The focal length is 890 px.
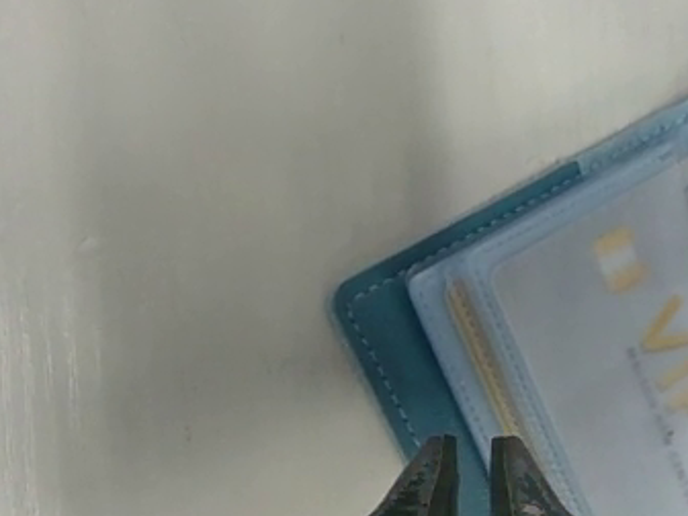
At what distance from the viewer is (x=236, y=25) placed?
15.6 cm

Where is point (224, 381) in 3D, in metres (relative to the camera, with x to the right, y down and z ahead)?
(-0.019, 0.021, 0.152)

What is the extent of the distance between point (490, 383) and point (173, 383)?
0.054 m

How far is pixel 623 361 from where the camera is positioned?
6.33 inches

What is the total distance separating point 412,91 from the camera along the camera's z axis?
16.6 cm

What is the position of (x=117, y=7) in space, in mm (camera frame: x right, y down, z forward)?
(-34, -39, 150)

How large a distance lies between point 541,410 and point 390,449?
0.029 m

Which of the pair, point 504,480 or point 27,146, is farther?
point 27,146

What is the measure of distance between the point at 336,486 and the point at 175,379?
0.034 meters

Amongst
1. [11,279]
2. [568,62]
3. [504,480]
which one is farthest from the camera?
[568,62]

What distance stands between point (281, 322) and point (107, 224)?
32mm

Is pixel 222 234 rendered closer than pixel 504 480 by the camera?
No

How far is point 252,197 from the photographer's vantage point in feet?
0.508

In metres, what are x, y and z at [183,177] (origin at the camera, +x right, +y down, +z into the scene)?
(-0.025, -0.013, 0.151)

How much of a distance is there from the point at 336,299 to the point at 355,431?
0.024 m

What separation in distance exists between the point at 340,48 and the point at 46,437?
81 millimetres

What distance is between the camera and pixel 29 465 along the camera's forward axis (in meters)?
0.141

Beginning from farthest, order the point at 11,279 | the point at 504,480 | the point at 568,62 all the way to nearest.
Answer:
1. the point at 568,62
2. the point at 11,279
3. the point at 504,480

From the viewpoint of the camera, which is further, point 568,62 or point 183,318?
point 568,62

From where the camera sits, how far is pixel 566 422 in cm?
15.6

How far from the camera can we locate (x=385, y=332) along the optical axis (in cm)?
15.7

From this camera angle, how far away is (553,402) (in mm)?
156

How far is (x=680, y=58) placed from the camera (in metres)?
0.186
